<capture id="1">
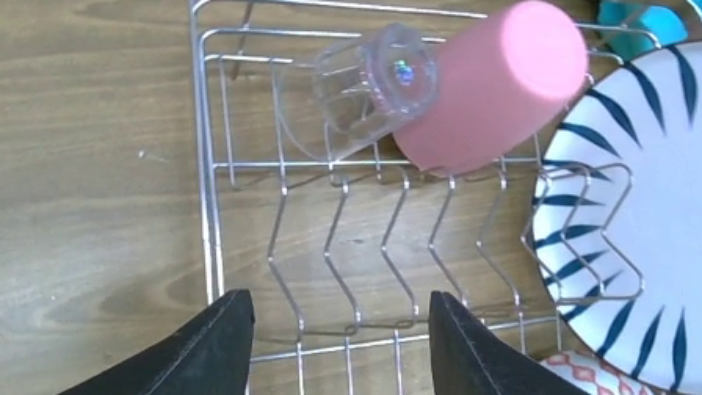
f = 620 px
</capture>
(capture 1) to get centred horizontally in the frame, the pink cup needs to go left.
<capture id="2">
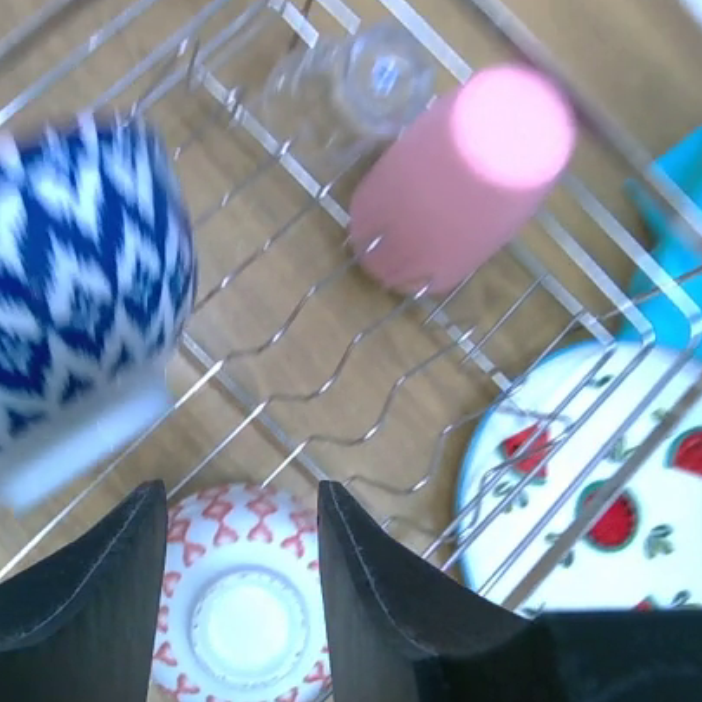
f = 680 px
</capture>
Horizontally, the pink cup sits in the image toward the right.
